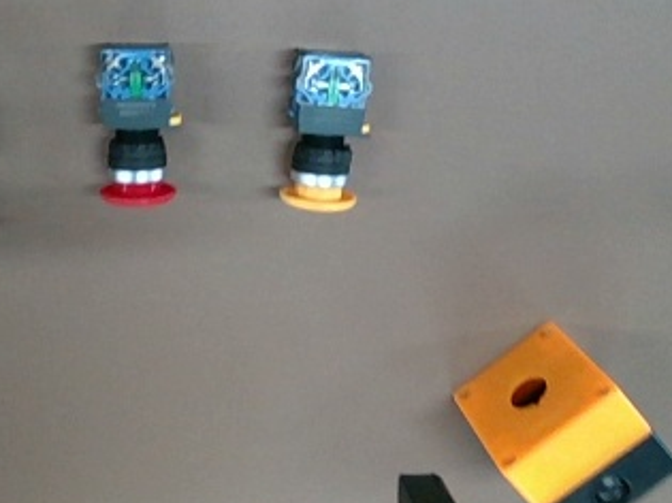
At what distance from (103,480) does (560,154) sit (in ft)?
1.043

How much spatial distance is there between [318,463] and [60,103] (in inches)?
10.29

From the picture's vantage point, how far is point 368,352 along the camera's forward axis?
0.485 metres

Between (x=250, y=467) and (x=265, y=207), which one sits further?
(x=250, y=467)

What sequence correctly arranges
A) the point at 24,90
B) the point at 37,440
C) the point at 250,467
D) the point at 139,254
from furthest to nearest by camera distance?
the point at 250,467 → the point at 37,440 → the point at 139,254 → the point at 24,90

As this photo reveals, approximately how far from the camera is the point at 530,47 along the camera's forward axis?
436mm

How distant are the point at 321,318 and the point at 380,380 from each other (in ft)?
0.180

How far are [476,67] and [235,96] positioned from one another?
125mm

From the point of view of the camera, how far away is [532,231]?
47.6 centimetres

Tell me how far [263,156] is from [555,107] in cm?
15.6

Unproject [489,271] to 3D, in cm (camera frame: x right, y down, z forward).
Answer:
(8.4, 1.0, 48.0)

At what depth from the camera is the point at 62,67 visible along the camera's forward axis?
1.275ft

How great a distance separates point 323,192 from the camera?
415 millimetres

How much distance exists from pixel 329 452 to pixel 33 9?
304 mm

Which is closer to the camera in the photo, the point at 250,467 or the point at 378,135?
the point at 378,135

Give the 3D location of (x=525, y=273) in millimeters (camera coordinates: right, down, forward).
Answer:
(104, 11, 485)

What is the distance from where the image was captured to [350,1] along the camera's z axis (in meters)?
0.408

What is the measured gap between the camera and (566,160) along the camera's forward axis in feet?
1.522

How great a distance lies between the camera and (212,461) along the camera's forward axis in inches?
19.35

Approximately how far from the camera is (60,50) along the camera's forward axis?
385 millimetres

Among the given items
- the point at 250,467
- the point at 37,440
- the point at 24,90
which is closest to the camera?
the point at 24,90

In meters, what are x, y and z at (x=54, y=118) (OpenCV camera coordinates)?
(-0.141, -0.067, 0.397)
